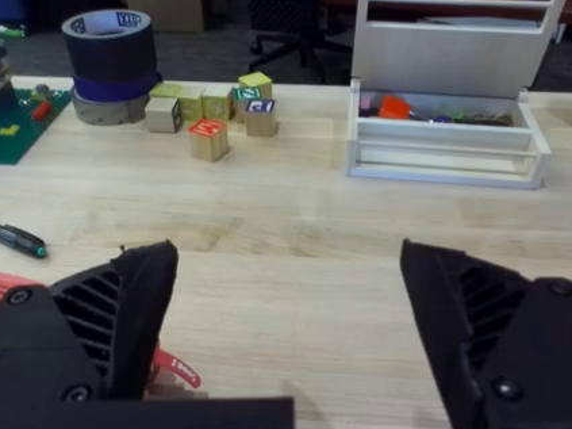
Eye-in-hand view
Identify the one closer to the camera: the spot at <275, 232> or the spot at <214, 149>.
=> The nearer one is the spot at <275, 232>.
Is it the case that the spot at <138, 207> lies farther from the camera than the spot at <144, 108>? Yes or no?
=> No
Depth to the spot at <392, 38>, please. Answer in cm.
=> Roughly 48.4 cm from the viewpoint.
What is the depth value of the spot at <299, 211>, in cm?
=> Looks like 44.5 cm.
what depth is the spot at <53, 183> at
Answer in cm.
=> 47.9 cm.
